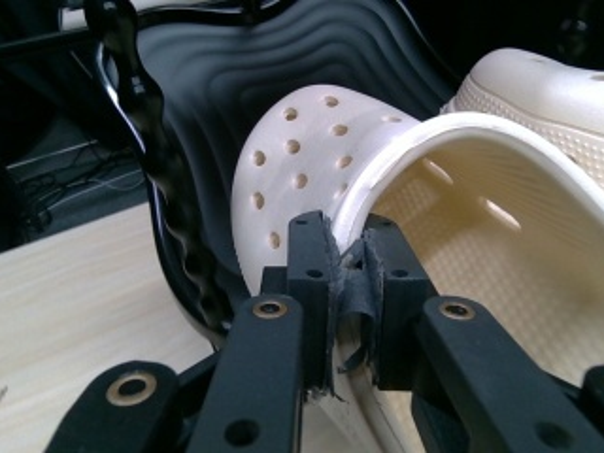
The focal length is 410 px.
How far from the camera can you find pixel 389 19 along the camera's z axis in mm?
381

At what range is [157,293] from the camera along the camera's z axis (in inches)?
15.82

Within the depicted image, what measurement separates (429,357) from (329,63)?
1.095 ft

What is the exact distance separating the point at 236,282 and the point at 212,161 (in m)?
0.10

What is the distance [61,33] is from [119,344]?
955mm

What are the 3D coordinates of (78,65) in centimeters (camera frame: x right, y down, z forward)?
(-94.2, -68.1, 172.6)

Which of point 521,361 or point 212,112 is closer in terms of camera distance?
point 521,361

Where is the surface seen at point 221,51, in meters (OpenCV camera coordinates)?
(-0.067, -0.146, 0.342)

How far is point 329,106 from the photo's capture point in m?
0.17

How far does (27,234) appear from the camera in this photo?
5.074 feet

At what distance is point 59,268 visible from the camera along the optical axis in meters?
0.45

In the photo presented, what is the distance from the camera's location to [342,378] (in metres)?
0.08

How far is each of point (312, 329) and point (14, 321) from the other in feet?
1.40

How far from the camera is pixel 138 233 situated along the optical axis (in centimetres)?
48.5

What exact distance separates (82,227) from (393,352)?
51.9 centimetres

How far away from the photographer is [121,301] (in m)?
0.40

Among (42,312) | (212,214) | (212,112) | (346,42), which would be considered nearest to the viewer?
(212,214)

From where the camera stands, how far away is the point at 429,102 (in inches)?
14.25

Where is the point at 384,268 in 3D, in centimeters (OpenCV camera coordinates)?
(1.6, 0.8, 8.0)

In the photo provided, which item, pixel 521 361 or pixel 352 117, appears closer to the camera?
pixel 521 361

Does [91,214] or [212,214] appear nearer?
[212,214]

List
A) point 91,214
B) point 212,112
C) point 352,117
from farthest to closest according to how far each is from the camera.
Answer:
point 91,214
point 212,112
point 352,117

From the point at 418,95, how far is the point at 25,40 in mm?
984
